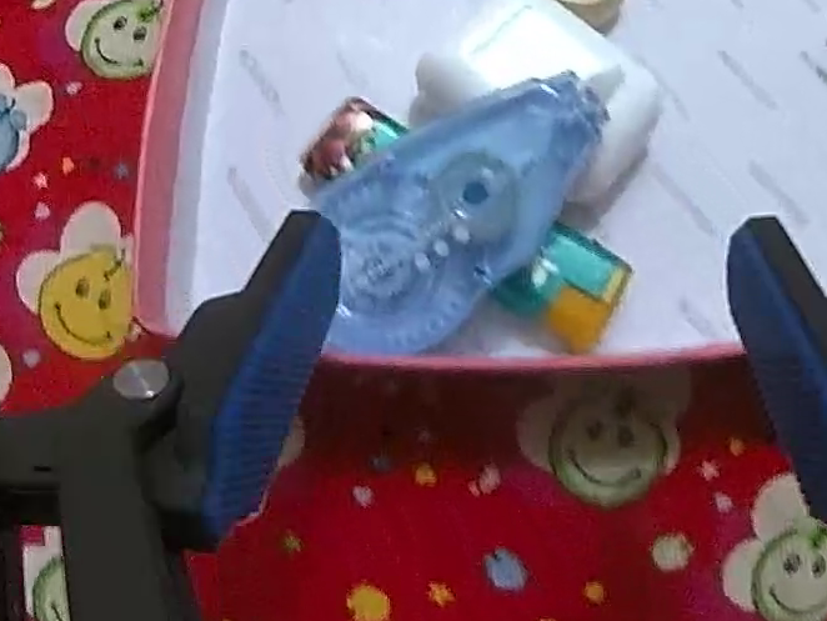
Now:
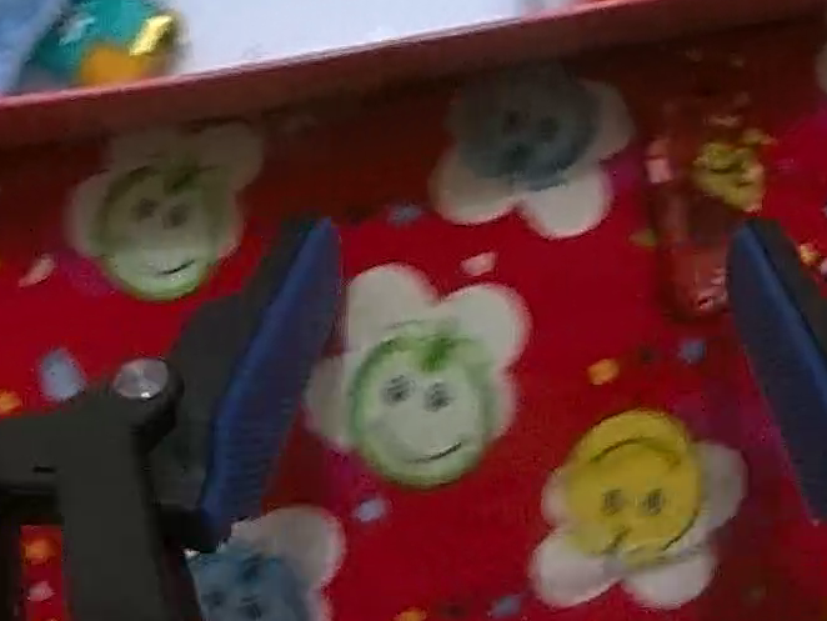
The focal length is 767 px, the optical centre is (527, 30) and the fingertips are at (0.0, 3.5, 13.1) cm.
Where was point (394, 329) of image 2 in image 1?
[795, 522]
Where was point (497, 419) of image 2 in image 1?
out of view
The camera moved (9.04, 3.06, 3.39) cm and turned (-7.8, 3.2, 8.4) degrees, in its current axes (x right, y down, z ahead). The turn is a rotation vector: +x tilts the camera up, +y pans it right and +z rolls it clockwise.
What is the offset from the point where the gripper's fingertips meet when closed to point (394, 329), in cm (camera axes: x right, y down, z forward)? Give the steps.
Same point in image 1: (795, 522)
Lens distortion: too large to triangulate
Estimated depth ≈ 12.7 cm
Right of the camera ≈ -2.4 cm
Down from the camera ≈ 5.3 cm
From the fingertips = (right, down, depth) − fingertips = (-2.4, 5.3, 12.7) − (0.0, 3.5, 13.1) = (-2.4, 1.8, -0.4) cm
Between the fingers? maybe
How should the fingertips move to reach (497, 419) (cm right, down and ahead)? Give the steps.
Same point in image 1: out of view, so can't triangulate
Estimated depth ≈ 12.1 cm
Right of the camera ≈ -0.5 cm
Down from the camera ≈ 6.7 cm
From the fingertips = (right, down, depth) − fingertips = (-0.5, 6.7, 12.1) − (0.0, 3.5, 13.1) = (-0.5, 3.2, -1.0) cm
Between the fingers? no
